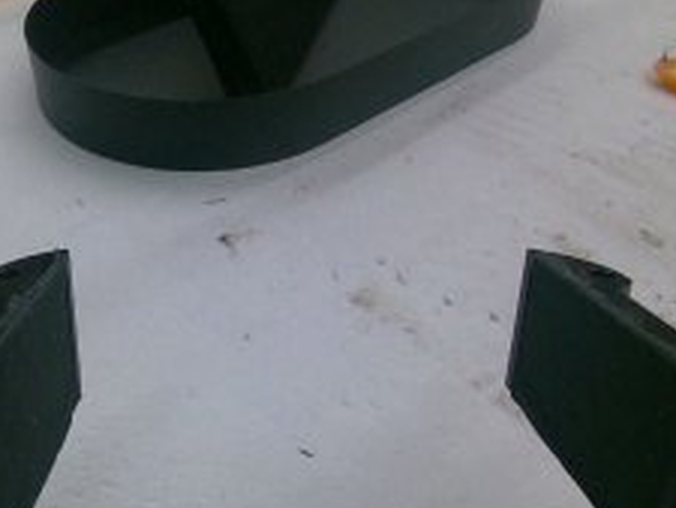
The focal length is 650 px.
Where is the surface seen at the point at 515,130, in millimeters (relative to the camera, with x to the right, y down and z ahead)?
(73, -52, 292)

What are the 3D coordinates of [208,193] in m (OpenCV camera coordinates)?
(-0.049, -0.022, 0.240)

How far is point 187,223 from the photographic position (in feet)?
0.74

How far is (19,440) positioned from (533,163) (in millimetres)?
236

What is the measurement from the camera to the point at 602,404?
0.09 metres

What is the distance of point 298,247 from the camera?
0.22m

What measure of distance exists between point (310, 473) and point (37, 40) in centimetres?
22.8

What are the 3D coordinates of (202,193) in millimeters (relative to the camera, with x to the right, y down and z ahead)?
(-51, -22, 240)

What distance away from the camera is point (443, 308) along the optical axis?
20.8 cm

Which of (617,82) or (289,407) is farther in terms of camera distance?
(617,82)

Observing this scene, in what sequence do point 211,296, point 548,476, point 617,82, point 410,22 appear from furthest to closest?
point 410,22, point 617,82, point 211,296, point 548,476

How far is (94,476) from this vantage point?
151 mm

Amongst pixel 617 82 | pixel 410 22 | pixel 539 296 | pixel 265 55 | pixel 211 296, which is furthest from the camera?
pixel 410 22

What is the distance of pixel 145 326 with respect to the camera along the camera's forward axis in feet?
0.62

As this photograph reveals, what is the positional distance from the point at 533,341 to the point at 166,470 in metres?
0.10

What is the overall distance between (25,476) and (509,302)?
16.4cm

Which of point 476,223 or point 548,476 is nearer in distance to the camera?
point 548,476

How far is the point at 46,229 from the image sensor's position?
21.7 cm

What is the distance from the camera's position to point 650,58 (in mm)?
355

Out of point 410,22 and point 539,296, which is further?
point 410,22

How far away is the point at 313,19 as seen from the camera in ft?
1.13

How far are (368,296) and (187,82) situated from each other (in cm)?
15.1

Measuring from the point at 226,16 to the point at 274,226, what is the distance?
0.292 ft
